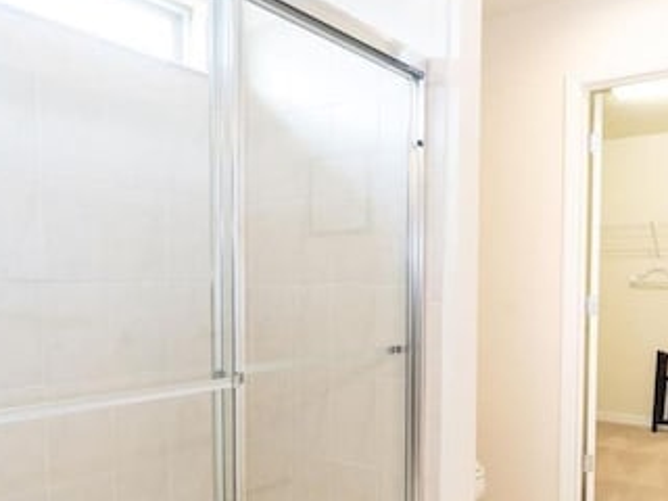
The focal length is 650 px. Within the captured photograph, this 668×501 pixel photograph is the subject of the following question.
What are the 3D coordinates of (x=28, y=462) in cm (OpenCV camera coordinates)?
(-92, 65, 203)

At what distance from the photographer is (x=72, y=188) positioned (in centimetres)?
214

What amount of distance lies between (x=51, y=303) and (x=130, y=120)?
2.11ft

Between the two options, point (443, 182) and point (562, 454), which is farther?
point (562, 454)

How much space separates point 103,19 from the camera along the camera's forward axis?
7.61 feet

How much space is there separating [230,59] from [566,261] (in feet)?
5.77

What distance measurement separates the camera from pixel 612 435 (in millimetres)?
4502

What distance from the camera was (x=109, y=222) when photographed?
221 cm

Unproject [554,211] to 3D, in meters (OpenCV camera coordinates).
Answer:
(0.97, -0.17, 2.77)

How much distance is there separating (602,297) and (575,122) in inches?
113

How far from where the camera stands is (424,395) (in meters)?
1.99

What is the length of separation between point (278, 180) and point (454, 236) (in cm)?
54

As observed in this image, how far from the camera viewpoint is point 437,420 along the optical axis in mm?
1954

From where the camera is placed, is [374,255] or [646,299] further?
[646,299]

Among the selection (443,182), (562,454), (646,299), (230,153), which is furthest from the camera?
(646,299)

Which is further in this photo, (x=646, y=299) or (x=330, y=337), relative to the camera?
(x=646, y=299)

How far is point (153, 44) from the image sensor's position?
2.29 metres

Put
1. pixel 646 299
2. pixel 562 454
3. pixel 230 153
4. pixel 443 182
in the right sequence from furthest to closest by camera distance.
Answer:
pixel 646 299 > pixel 562 454 > pixel 443 182 > pixel 230 153

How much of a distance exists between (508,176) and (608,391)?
116 inches

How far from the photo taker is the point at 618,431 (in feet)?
15.2

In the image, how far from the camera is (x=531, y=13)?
291cm

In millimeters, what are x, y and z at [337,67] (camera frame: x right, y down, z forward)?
(22, -540, 2013)

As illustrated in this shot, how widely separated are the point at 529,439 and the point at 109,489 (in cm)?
174
